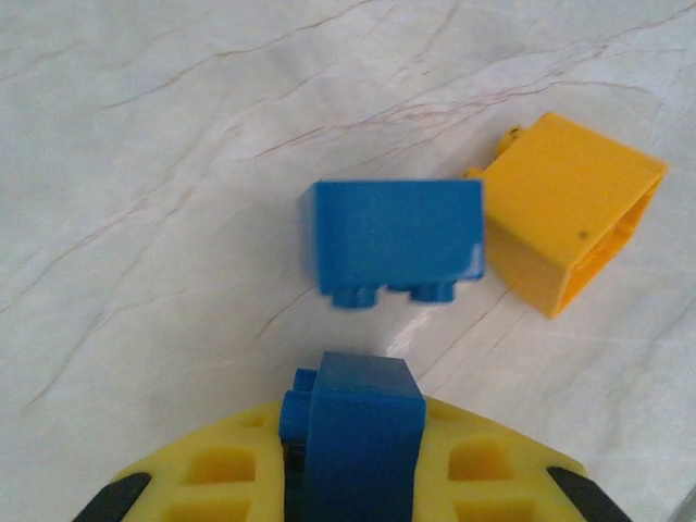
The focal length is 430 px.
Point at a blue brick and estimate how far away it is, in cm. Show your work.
Location: (362, 413)
Edge pixels: (281, 437), (420, 437)
Size in the image = 420 - 281 = 139 px
Real size ~ 2.3 cm
Distance from the camera = focal length * real size / size in the image = 430 * 2.3 / 139 = 7.1 cm
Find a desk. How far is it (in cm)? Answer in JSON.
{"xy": [141, 218], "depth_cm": 9.6}
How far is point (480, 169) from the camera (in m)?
0.11
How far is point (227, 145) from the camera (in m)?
0.10
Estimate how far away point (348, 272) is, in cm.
7.5
